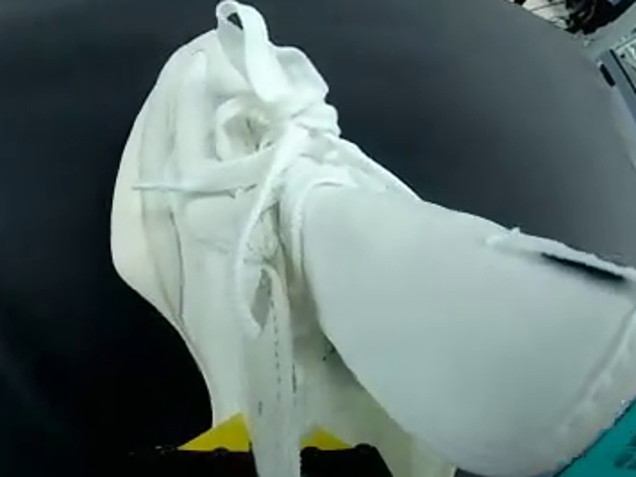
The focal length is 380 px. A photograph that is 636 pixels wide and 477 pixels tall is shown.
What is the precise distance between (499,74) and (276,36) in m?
0.28

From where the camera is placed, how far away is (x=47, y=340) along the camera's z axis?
0.558 feet

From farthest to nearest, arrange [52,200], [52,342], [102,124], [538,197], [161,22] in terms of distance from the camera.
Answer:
[538,197], [161,22], [102,124], [52,200], [52,342]

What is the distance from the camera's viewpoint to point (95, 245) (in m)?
0.20

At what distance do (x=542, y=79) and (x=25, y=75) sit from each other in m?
0.61

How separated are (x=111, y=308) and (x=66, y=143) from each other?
12.1cm

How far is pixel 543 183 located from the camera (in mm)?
353

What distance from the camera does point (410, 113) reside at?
0.31 metres

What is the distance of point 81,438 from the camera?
6.25 inches

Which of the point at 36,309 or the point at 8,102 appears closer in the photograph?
the point at 36,309

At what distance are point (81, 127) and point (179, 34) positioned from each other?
118mm

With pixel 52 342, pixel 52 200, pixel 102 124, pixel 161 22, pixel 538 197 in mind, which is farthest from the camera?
pixel 538 197

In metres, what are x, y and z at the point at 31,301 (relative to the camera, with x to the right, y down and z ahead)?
(-0.168, 0.035, 0.173)

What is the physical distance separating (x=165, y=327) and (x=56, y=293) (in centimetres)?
7.1

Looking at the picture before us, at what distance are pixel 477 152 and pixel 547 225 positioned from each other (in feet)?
0.34

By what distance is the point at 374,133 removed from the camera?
29.0 centimetres

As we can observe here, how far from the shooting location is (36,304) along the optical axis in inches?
6.86

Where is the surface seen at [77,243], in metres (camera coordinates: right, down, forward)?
(-0.143, 0.001, 0.194)

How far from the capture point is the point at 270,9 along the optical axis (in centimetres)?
30.9

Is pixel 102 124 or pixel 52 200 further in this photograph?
pixel 102 124

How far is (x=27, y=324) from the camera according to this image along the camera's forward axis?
168 mm

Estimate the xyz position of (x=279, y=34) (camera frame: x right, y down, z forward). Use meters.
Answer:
(-0.029, -0.181, 0.299)

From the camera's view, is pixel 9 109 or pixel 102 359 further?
pixel 9 109
